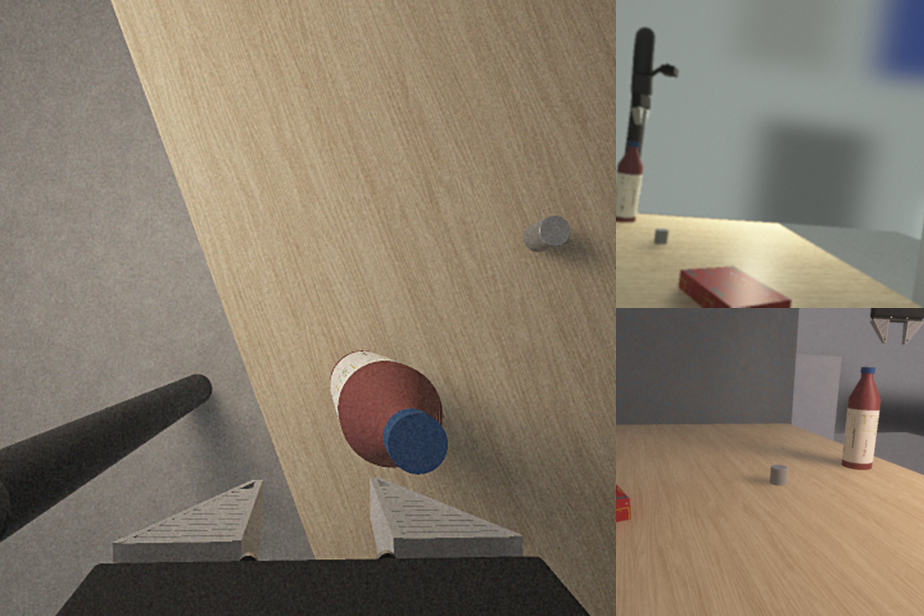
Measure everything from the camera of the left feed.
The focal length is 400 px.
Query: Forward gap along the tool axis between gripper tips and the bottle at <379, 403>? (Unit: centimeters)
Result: It's 8.8 cm.
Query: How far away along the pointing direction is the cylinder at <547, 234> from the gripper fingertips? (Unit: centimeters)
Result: About 25.5 cm, forward only.
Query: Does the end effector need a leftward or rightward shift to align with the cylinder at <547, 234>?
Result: Right, as far as I can tell.
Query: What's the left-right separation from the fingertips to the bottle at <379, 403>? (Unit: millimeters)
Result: For the bottle at <379, 403>: 38 mm to the right.
